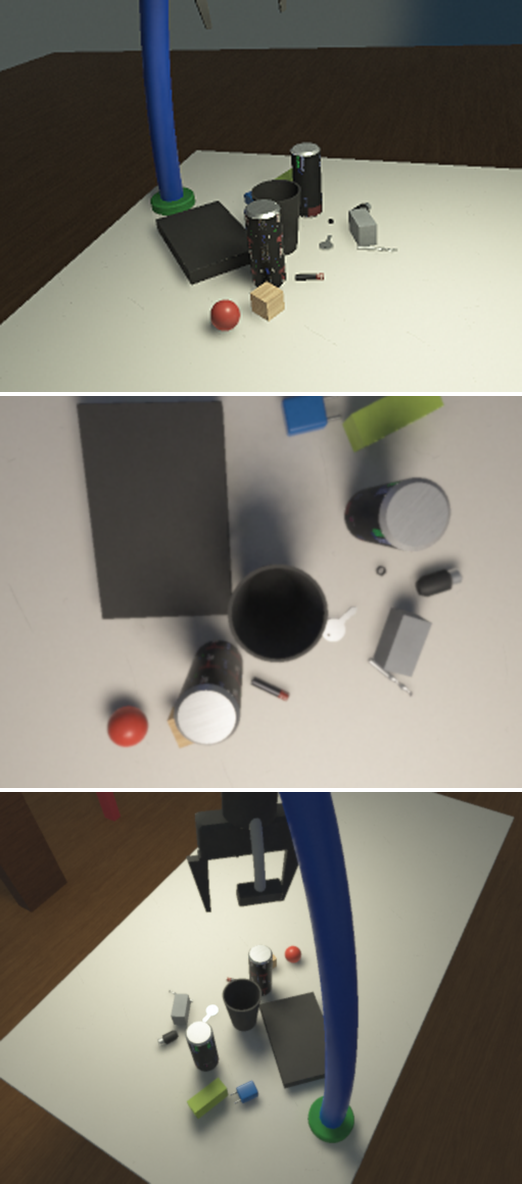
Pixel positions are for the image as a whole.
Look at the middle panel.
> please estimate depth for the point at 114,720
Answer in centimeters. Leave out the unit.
44.7
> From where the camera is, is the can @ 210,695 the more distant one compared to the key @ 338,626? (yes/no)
No
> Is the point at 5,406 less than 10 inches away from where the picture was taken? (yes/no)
No
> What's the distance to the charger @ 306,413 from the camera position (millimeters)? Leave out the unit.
413
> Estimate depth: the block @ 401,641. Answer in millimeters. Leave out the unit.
433
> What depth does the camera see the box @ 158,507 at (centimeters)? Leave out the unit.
42.1
